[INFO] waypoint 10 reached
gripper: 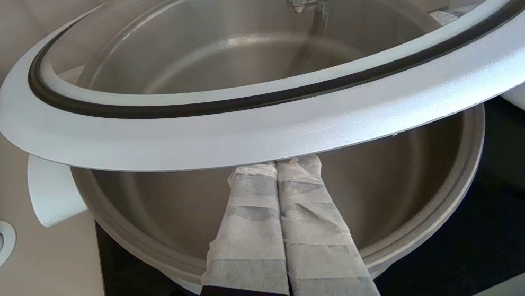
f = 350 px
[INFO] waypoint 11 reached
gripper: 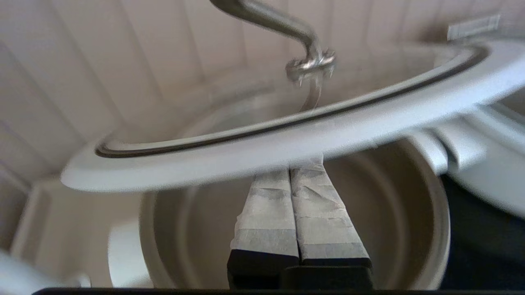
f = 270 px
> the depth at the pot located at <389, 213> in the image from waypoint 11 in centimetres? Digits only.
33
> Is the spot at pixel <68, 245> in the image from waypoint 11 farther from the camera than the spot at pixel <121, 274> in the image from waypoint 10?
Yes.
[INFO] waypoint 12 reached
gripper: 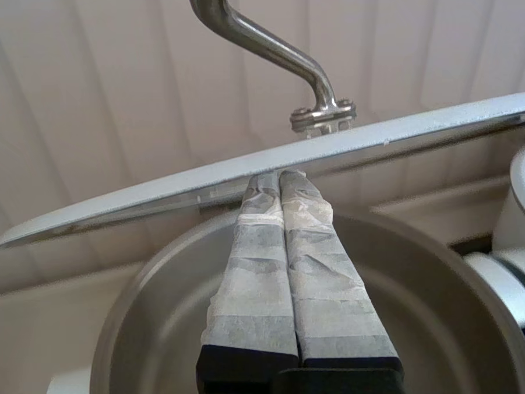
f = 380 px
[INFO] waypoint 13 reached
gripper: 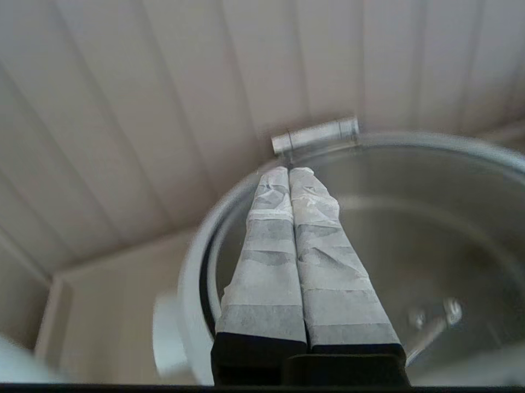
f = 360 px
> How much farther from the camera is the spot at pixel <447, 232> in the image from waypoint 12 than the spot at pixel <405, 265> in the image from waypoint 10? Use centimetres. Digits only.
22
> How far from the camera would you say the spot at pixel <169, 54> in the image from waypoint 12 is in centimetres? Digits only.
38
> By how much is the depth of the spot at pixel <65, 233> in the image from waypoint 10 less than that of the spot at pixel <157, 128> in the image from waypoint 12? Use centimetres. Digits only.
8
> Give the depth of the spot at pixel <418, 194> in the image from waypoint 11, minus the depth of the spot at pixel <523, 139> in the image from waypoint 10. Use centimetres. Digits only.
-10
